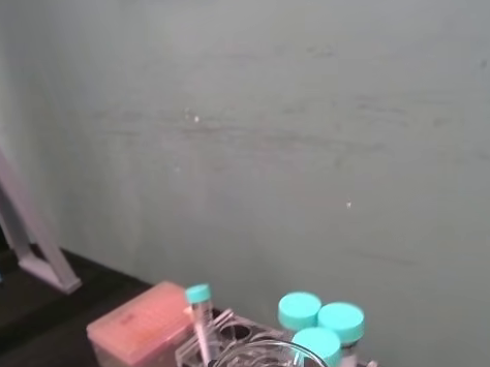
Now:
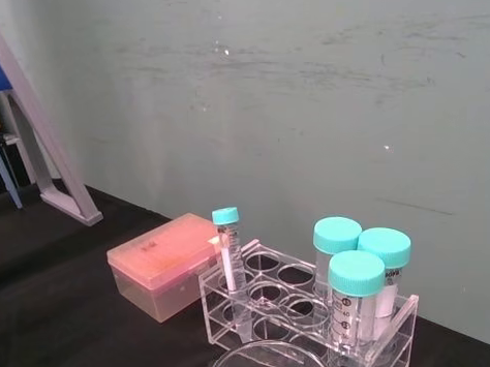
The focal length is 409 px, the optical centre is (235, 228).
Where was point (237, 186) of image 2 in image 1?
[212, 241]
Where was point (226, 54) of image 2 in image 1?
[196, 120]
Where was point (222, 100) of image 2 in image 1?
[194, 162]
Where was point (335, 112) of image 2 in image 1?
[299, 173]
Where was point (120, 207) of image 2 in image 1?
[98, 272]
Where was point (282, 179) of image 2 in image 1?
[255, 234]
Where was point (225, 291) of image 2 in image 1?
[201, 364]
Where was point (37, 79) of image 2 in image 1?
[14, 140]
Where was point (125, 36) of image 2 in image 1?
[100, 103]
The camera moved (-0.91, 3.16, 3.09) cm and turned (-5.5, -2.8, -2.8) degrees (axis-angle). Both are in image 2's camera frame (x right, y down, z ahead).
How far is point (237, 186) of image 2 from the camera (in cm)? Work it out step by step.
Same point in image 1: (212, 241)
Lens distortion: small
Corrected for the turn = (212, 241) rotated by (5.5, 2.8, 2.8) degrees = (232, 201)
Disparity in y = 201 - 186 = 15 px
Pixels from centre = 201 - 228 = -27 px
Depth = (focal length × move down - pixels from centre × move ahead) / disparity = (409 × 3.16 - (-27) × 3.09) / 15 = (1292.44 - (-83.43)) / 15 = 1375.87 / 15 = 91.7 cm
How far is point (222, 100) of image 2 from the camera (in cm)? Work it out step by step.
Same point in image 1: (194, 162)
Lens distortion: small
Corrected for the turn = (194, 162) rotated by (5.5, 2.8, 2.8) degrees = (218, 120)
Disparity in y = 120 - 100 = 20 px
Pixels from centre = 120 - 228 = -108 px
Depth = (focal length × move down - pixels from centre × move ahead) / disparity = (409 × 3.16 - (-108) × 3.09) / 20 = (1292.44 - (-333.72)) / 20 = 1626.16 / 20 = 81.3 cm
